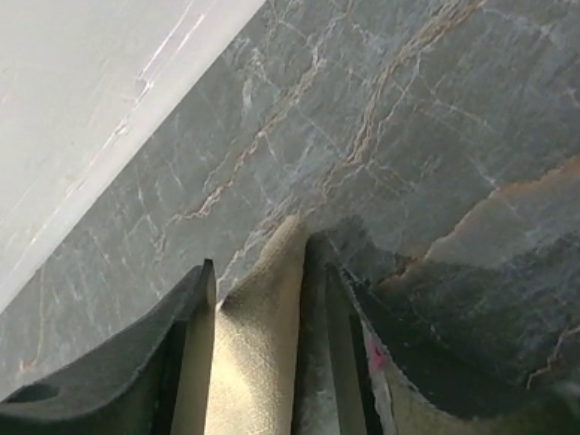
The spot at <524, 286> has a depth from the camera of 4.7 in.
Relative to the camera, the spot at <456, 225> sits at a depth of 5.1 in.
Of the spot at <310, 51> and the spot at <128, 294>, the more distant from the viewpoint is the spot at <128, 294>.
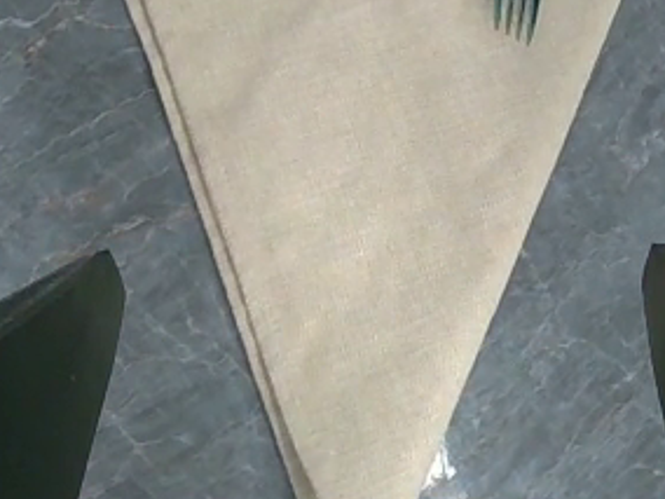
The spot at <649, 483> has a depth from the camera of 16.5 in.
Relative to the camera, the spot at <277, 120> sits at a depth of 13.9 in.
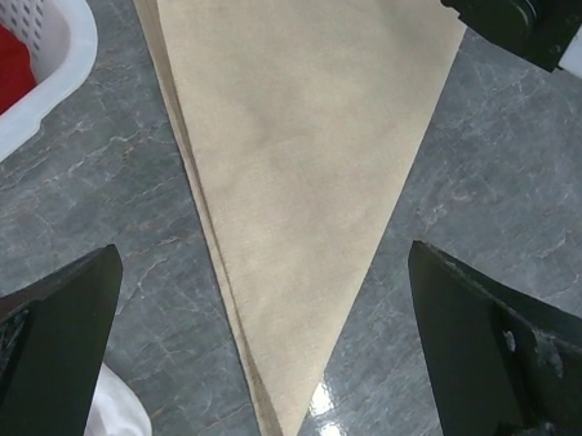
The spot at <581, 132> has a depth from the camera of 19.6 in.
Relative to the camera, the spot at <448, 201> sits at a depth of 17.5 in.
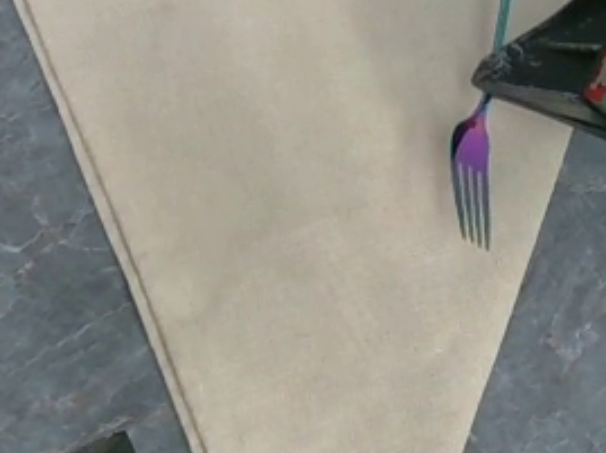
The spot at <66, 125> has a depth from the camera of 15.1 in.
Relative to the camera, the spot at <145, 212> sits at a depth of 15.1 in.
